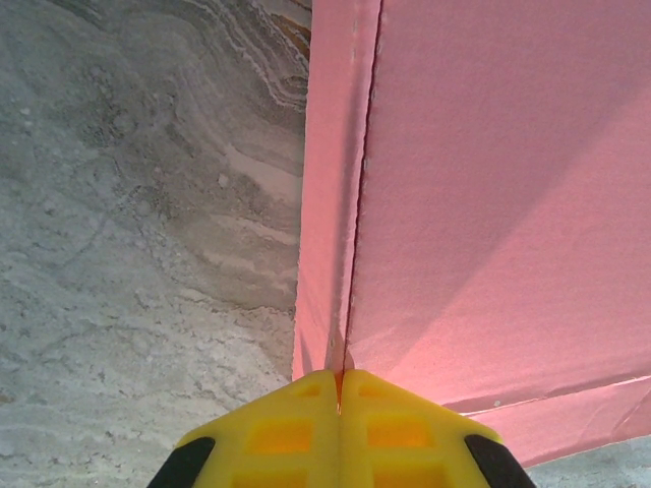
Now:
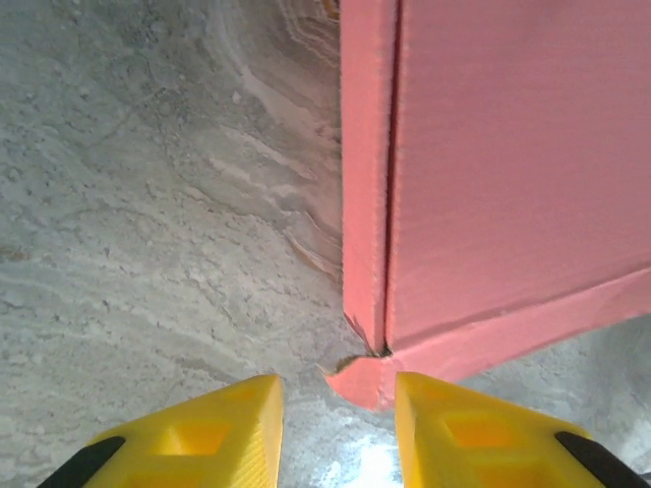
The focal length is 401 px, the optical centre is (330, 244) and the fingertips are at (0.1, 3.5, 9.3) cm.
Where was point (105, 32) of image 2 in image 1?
[62, 138]
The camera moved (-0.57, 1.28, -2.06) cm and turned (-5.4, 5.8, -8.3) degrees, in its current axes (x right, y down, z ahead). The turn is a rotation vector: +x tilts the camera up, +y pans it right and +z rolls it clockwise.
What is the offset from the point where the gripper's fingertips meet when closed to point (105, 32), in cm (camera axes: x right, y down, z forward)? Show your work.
Same point in image 1: (62, 138)
Lens distortion: small
Without the rotation = (62, 138) rotated by (5.4, -5.8, 8.3) degrees = (11, 41)
Parallax in x = 11 - 105 = -94 px
Pixels from centre = 11 - 330 = -319 px
Depth = (focal length * move right - pixels from centre * move ahead) / parallax = (401 * (-0.57) - (-319) * (-2.06)) / (-94) = (-228.57 - 657.14) / (-94) = -885.71 / (-94) = 9.4 cm
Right of the camera ≈ -5.4 cm
Down from the camera ≈ -5.1 cm
Offset = (right, down, depth) - fingertips = (-5.4, -5.1, 9.4) - (0.1, 3.5, 9.3) = (-5.5, -8.6, 0.1) cm
If I closed now, would that point be between the fingertips? no
